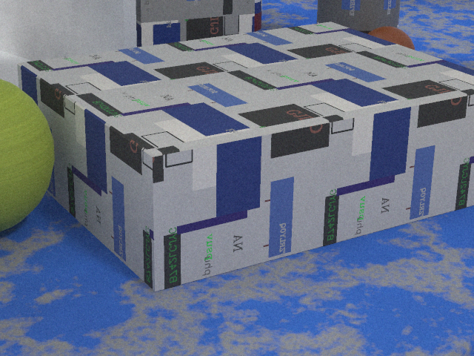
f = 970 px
distance from camera to the point at [363, 61]?
Answer: Looks like 50.5 cm.
distance from camera to the box at [252, 144]?
Answer: Looks like 39.8 cm.
distance from camera to the point at [38, 41]?
Answer: Looks like 67.2 cm.
distance from camera to the point at [44, 260]?
Answer: Looks like 42.2 cm.
distance from camera to the point at [324, 66]?
Answer: Looks like 49.5 cm.
distance from camera to the point at [29, 132]?
Answer: Looks like 41.9 cm.
Does the point at [255, 208] lie beyond 60 cm of the camera?
Answer: no
From the camera, how far is the point at [225, 209]?
Answer: It's roughly 40.1 cm from the lens.
